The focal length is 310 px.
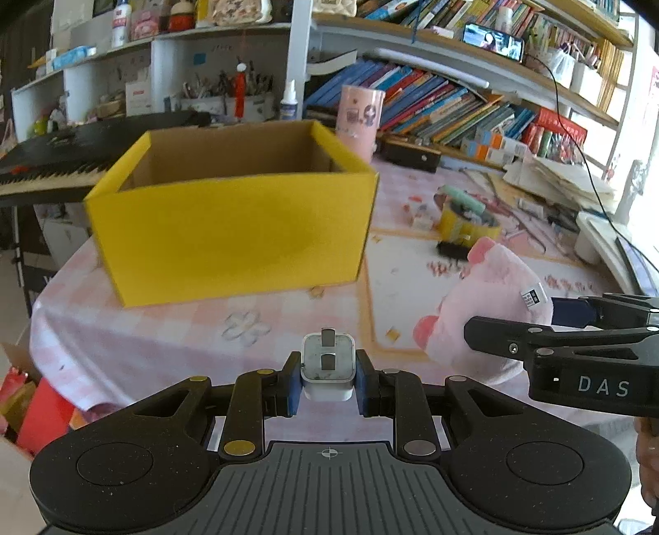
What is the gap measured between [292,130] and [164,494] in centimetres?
41.5

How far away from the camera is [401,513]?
4.1cm

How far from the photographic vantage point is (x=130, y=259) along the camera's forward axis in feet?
0.702

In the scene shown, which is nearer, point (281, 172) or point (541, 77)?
point (281, 172)

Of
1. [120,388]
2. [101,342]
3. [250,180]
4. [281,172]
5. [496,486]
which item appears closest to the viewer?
[496,486]

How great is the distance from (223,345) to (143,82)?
2.850 ft

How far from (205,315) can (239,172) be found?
23.0 centimetres

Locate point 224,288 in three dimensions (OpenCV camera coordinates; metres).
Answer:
(-0.096, 0.004, 0.265)

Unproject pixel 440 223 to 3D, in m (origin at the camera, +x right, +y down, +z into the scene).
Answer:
(0.153, -0.085, 0.408)

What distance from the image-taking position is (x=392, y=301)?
0.297m

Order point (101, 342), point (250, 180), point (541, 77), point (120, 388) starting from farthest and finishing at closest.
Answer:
point (541, 77) > point (120, 388) > point (101, 342) > point (250, 180)

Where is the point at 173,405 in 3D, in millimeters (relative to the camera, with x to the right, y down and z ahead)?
(-47, 36, 78)

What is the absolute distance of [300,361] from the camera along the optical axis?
124 millimetres

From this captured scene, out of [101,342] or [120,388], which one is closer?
[101,342]

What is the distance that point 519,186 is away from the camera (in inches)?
24.44

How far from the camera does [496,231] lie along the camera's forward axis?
37.6 centimetres

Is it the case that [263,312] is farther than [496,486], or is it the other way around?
[263,312]

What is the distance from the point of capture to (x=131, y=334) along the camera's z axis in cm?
22.6

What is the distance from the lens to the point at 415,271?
0.338 metres

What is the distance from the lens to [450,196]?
1.309 feet

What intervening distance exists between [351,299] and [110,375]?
11.91 inches

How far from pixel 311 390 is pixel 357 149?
1.777 feet

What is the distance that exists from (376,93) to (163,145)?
0.387 meters
